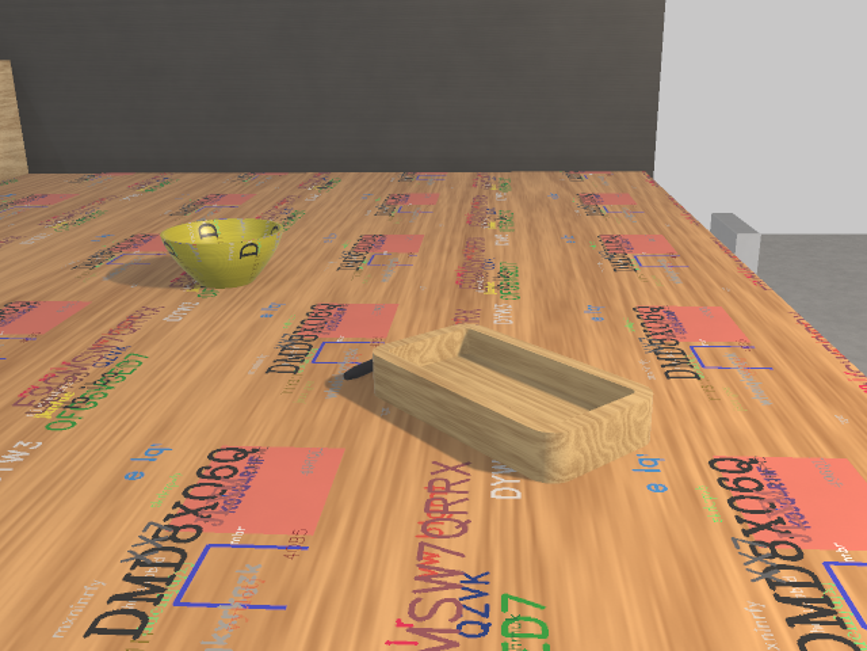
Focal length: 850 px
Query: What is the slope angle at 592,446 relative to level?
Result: 90°
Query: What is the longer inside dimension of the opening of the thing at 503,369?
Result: 11.8 centimeters
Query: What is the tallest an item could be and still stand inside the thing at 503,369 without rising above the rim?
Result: 1.5 centimeters
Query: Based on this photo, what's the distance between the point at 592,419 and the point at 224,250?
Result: 33.9 centimeters
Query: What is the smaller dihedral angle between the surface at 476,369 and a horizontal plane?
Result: 0°
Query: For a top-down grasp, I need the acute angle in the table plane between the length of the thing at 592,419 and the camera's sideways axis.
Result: 51°
